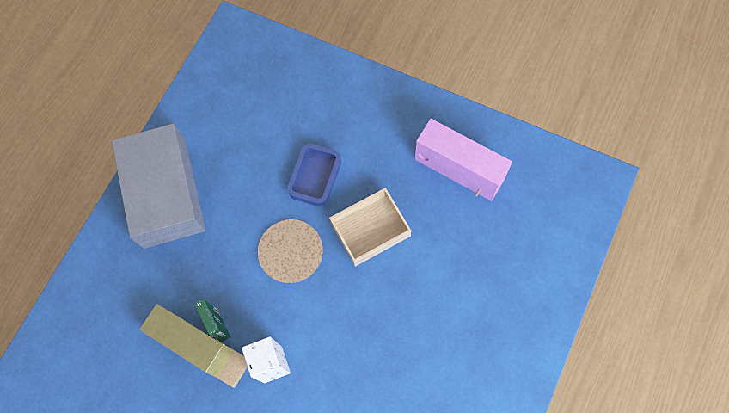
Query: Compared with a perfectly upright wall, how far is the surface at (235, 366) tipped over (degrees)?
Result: 90
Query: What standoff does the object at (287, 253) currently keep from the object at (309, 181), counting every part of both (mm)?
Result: 31
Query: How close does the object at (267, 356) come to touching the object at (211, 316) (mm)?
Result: 48
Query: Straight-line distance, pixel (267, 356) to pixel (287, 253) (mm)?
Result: 196
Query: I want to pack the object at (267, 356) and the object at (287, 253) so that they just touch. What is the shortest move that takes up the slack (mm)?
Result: 95
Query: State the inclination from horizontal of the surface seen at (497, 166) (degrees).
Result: 0
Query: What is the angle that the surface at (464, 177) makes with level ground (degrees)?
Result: 90
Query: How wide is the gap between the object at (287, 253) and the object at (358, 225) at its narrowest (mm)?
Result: 25
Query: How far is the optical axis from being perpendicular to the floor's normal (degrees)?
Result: 71
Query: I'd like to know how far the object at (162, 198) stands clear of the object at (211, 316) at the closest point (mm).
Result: 124
